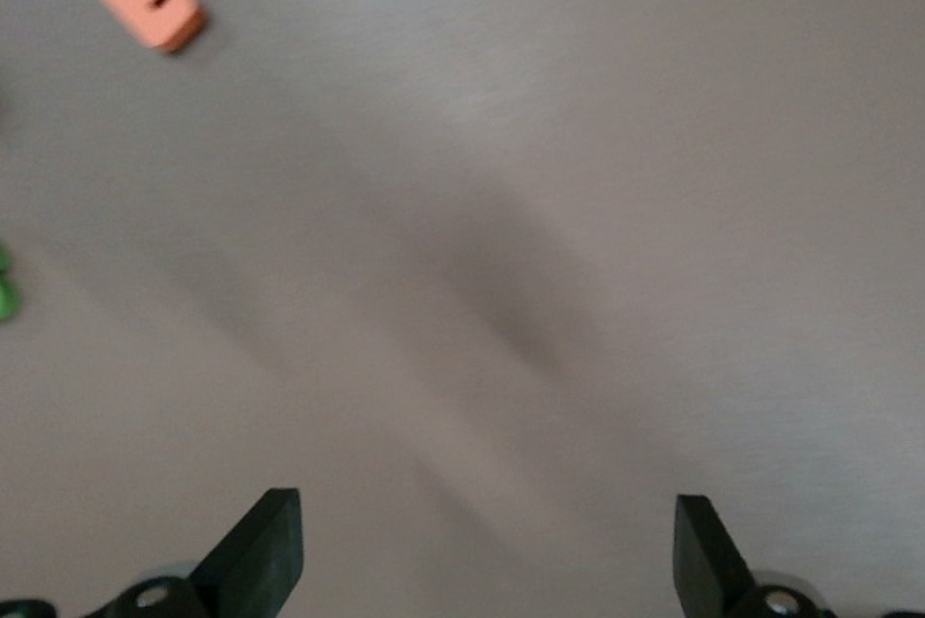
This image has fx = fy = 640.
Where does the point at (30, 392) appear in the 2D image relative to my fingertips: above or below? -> above
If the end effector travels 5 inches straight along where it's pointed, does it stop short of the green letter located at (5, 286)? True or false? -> false
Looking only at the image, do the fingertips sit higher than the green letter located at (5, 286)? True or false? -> false
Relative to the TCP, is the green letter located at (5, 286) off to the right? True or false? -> false
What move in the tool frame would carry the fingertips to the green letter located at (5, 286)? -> left: 6.7 inches, then up: 2.2 inches, then forward: 2.3 inches
